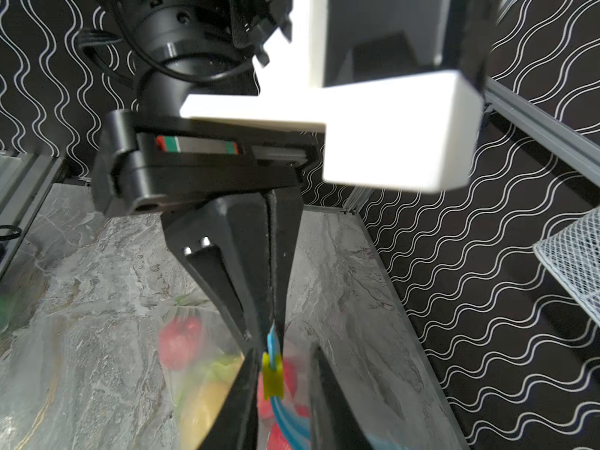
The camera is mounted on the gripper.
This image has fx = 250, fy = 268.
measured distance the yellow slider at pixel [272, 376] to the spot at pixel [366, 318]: 18.7 in.
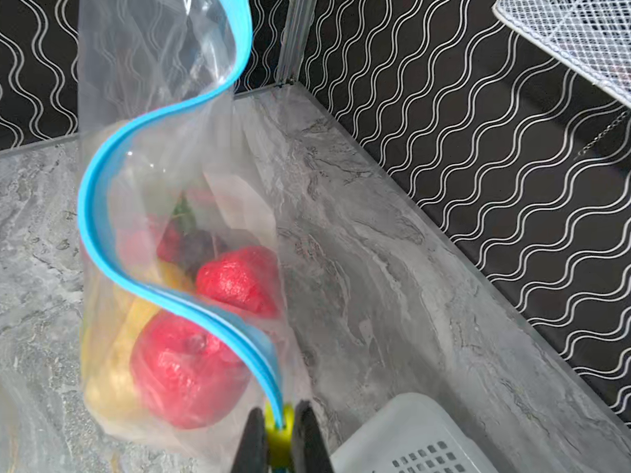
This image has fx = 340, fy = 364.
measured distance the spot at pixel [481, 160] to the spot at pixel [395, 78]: 7.8 in.
